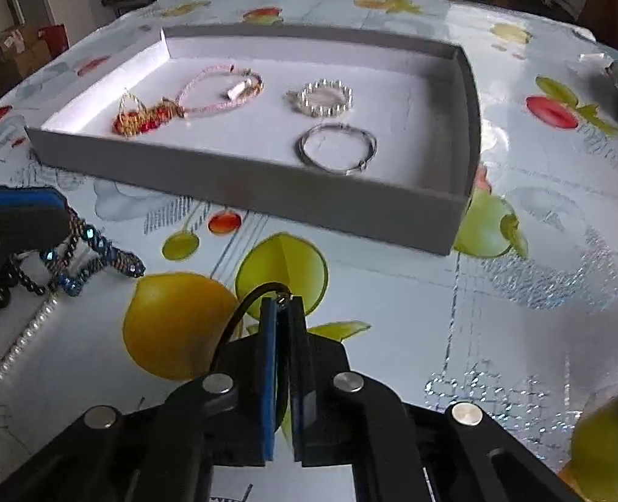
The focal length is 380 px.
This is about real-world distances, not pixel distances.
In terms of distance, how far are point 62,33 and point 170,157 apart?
7.440ft

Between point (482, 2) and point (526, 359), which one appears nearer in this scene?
point (526, 359)

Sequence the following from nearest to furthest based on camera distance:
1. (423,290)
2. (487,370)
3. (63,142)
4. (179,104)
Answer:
1. (487,370)
2. (423,290)
3. (63,142)
4. (179,104)

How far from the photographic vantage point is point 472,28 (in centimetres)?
38.0

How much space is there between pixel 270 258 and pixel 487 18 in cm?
48.6

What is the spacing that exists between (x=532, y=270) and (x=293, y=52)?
0.26 meters

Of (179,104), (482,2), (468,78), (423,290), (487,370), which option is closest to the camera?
(487,370)

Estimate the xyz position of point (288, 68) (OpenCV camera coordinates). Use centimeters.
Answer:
(-1.6, -15.6, 29.5)

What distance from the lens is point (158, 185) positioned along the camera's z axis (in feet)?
0.66

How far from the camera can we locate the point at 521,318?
0.15 metres

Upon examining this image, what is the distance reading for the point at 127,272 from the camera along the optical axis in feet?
0.54

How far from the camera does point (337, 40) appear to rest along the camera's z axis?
0.919ft

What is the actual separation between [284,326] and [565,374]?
12.4cm

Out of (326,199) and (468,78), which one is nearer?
(326,199)

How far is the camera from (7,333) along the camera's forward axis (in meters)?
0.14

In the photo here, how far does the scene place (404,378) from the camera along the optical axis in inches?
5.34

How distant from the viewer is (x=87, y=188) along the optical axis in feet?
0.70

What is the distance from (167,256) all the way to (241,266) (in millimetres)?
39

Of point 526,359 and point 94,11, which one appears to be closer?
point 526,359

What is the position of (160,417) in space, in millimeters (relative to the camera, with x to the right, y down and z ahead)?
(-29, 35, 67)

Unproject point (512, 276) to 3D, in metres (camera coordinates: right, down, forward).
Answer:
(0.098, 0.014, 0.161)

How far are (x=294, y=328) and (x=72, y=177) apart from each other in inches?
8.39

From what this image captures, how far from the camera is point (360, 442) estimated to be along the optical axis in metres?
0.07
